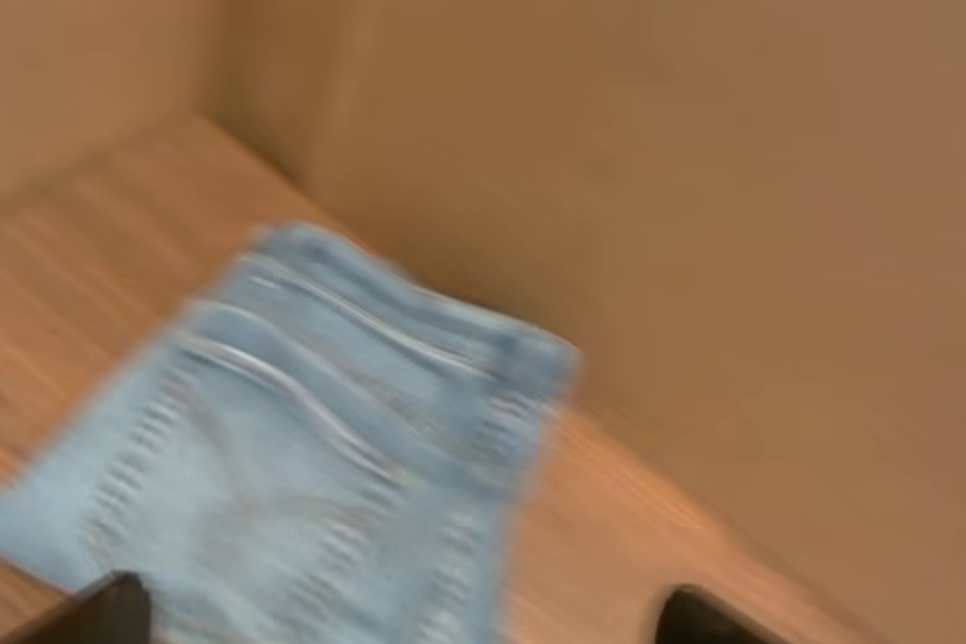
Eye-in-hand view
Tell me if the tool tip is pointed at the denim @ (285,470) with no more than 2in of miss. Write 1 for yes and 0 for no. 0
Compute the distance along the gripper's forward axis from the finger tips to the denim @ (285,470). 8.4in.
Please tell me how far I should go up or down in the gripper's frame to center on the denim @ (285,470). Down by 4.8in.
